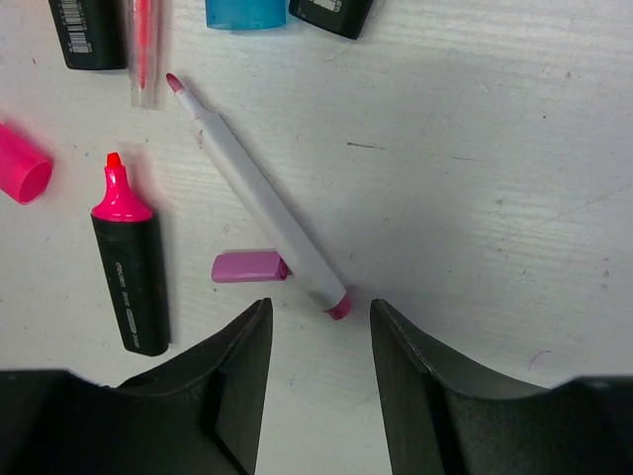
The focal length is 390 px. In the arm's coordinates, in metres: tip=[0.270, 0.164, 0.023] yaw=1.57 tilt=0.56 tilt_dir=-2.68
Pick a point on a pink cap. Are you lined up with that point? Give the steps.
Pink cap: at (25, 165)
Where the gripper would land: (324, 284)
Error right in the image ≈ -0.133 m
Error up in the image ≈ 0.042 m
Image right, in the arm's axes = (cos(yaw), sin(yaw)) = (cos(1.57), sin(1.57)) = (0.001, 1.000)
Image up, in the arm's axes = (-sin(yaw), cos(yaw)) = (-1.000, 0.001)
Move = error right * image right + error up * image up = -0.133 * (0.001, 1.000) + 0.042 * (-1.000, 0.001) = (-0.042, -0.133) m
Target = tip + move = (0.270, 0.164) + (-0.042, -0.133) = (0.228, 0.031) m
Distance to move = sqrt((-0.042)^2 + (-0.133)^2) = 0.139 m
Lined up (within 0.02 m)? 0.139 >= 0.02, so no
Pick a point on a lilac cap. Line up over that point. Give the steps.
Lilac cap: at (262, 266)
Where the gripper would land: (324, 284)
Error right in the image ≈ -0.026 m
Error up in the image ≈ 0.004 m
Image right, in the arm's axes = (cos(yaw), sin(yaw)) = (cos(1.57), sin(1.57)) = (0.001, 1.000)
Image up, in the arm's axes = (-sin(yaw), cos(yaw)) = (-1.000, 0.001)
Move = error right * image right + error up * image up = -0.026 * (0.001, 1.000) + 0.004 * (-1.000, 0.001) = (-0.004, -0.026) m
Target = tip + move = (0.270, 0.164) + (-0.004, -0.026) = (0.266, 0.138) m
Distance to move = sqrt((-0.004)^2 + (-0.026)^2) = 0.026 m
Already lined up (within 0.02 m)? 0.026 >= 0.02, so no
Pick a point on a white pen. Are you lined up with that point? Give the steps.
White pen: at (214, 136)
Where the gripper would land: (324, 284)
Error right in the image ≈ -0.044 m
Error up in the image ≈ 0.056 m
Image right, in the arm's axes = (cos(yaw), sin(yaw)) = (cos(1.57), sin(1.57)) = (0.001, 1.000)
Image up, in the arm's axes = (-sin(yaw), cos(yaw)) = (-1.000, 0.001)
Move = error right * image right + error up * image up = -0.044 * (0.001, 1.000) + 0.056 * (-1.000, 0.001) = (-0.056, -0.044) m
Target = tip + move = (0.270, 0.164) + (-0.056, -0.044) = (0.214, 0.120) m
Distance to move = sqrt((-0.056)^2 + (-0.044)^2) = 0.071 m
Lined up (within 0.02 m)? 0.071 >= 0.02, so no
